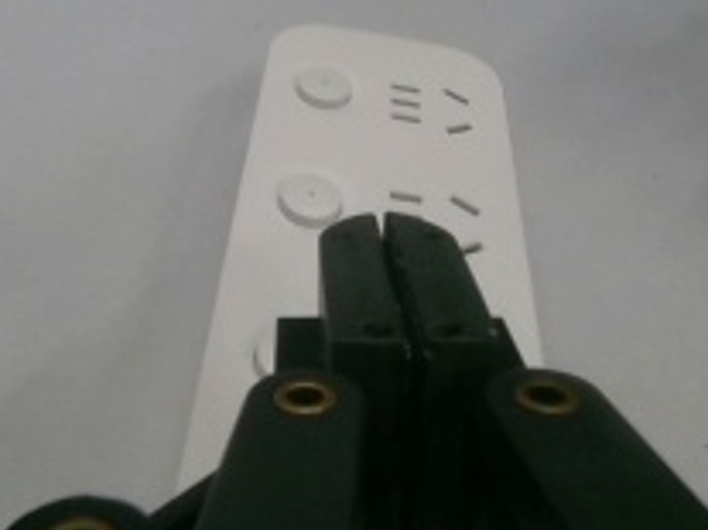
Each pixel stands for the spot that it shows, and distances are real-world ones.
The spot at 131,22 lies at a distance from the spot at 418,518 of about 216 mm.
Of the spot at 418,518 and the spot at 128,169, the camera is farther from the spot at 128,169.
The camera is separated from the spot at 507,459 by 66 mm.
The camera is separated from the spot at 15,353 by 162 mm.
